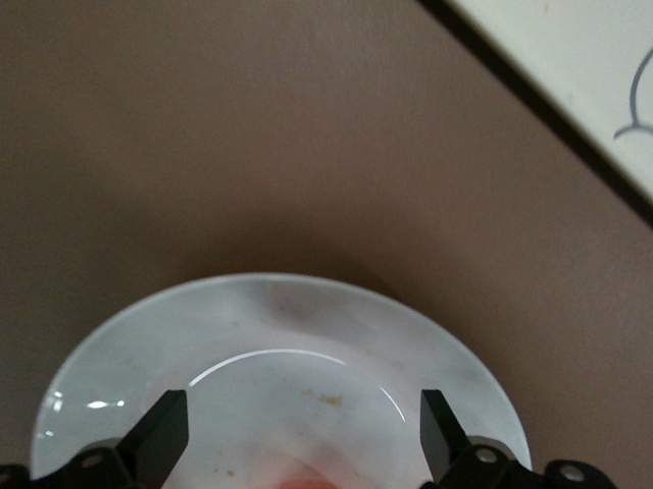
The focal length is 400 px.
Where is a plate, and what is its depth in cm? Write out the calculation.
Position in the image: (274, 325)
Edge pixels: (53, 381), (496, 381)
Span in pixels = 496 − 53 = 443 px
Real span ≈ 18.8 cm
Distance = focal length × real span / span in pixels = 400 × 18.8 / 443 = 17.0 cm
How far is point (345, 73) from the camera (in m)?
0.16
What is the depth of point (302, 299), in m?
0.17
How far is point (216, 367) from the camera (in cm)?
18.9
